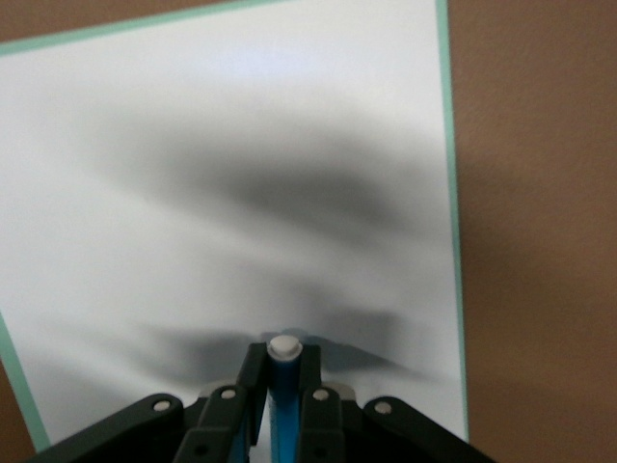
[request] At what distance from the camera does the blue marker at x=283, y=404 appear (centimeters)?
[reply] About 15 centimeters.
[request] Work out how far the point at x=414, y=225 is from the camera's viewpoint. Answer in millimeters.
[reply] About 157 millimeters.
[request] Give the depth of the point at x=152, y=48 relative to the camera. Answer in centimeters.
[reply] About 14 centimeters.
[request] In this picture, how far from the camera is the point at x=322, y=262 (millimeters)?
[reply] About 163 millimeters.
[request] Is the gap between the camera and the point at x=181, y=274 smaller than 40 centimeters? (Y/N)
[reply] Y.
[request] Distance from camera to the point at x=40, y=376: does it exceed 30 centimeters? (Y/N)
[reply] N.
